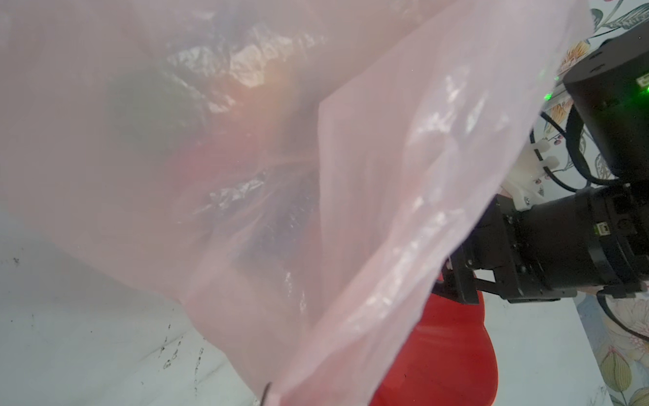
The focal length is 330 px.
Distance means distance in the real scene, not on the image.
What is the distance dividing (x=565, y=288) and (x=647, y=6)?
773mm

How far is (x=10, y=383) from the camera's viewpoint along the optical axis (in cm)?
16.3

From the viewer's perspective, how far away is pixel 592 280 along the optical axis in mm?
213

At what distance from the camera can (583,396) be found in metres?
0.567

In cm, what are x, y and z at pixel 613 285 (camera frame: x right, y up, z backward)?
(16.4, -4.5, -21.0)

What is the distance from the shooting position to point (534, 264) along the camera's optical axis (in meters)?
0.230

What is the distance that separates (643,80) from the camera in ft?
0.542

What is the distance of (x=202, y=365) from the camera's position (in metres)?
0.231

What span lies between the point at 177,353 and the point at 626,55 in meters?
0.299

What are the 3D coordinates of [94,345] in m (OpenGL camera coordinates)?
(-0.151, -0.087, -0.194)

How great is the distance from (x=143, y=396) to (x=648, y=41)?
32.6cm

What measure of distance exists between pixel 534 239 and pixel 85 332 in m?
0.298

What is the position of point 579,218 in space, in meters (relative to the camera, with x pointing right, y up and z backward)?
(0.150, -0.009, -0.216)

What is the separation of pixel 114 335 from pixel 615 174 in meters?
0.314

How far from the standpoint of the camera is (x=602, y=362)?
705 millimetres

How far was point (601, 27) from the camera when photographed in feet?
2.458

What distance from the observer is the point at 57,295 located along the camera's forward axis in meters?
0.191

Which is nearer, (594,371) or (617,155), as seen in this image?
(617,155)
